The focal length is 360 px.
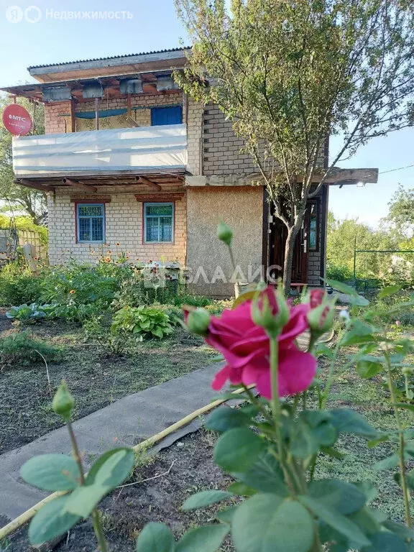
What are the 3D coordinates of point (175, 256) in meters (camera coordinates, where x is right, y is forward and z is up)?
(-0.84, 9.52, 0.51)

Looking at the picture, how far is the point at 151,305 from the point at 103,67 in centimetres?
735

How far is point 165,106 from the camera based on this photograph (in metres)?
9.53

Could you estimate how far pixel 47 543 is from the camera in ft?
4.06

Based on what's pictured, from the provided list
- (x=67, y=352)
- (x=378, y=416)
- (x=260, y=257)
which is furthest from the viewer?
(x=260, y=257)

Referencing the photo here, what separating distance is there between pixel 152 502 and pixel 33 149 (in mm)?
9508

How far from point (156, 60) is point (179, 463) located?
952 cm

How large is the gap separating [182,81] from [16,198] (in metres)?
13.5

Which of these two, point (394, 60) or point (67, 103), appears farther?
point (67, 103)

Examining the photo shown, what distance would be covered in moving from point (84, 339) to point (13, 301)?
2929 millimetres

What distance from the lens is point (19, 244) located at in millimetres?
11852

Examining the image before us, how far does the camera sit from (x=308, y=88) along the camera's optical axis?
571 centimetres

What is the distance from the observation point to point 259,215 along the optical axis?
321 inches

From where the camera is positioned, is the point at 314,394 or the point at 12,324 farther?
the point at 12,324

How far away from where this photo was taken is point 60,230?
405 inches

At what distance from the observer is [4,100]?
17.9 meters

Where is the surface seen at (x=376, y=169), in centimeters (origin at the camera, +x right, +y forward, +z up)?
(346, 727, 218)

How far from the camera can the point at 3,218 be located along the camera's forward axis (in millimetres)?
15180

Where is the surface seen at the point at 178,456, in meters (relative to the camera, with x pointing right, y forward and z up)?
(-0.15, 1.87, -0.95)

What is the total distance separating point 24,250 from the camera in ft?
33.3

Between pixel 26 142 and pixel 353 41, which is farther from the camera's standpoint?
pixel 26 142

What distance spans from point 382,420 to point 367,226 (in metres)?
20.0

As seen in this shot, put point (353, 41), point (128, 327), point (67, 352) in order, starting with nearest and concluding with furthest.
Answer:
point (67, 352) < point (128, 327) < point (353, 41)
